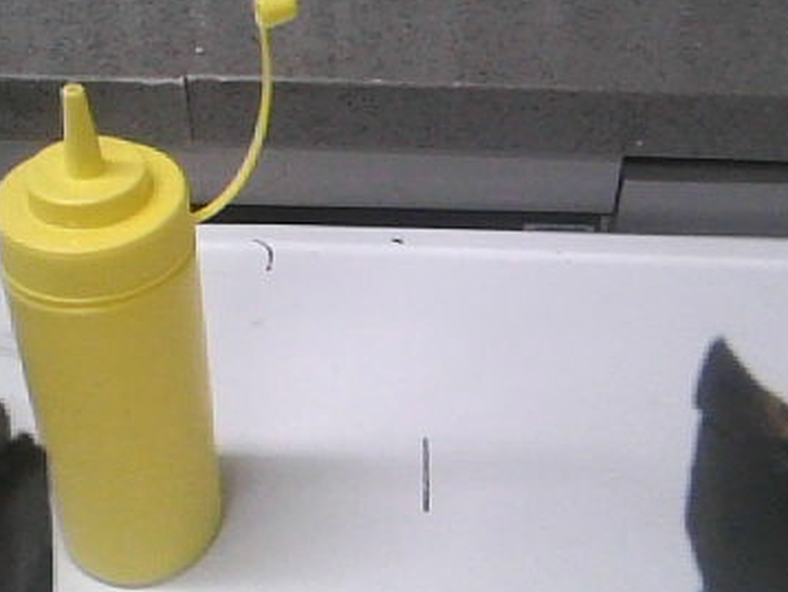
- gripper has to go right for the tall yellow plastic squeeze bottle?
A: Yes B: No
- B
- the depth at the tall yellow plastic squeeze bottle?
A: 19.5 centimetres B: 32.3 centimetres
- B
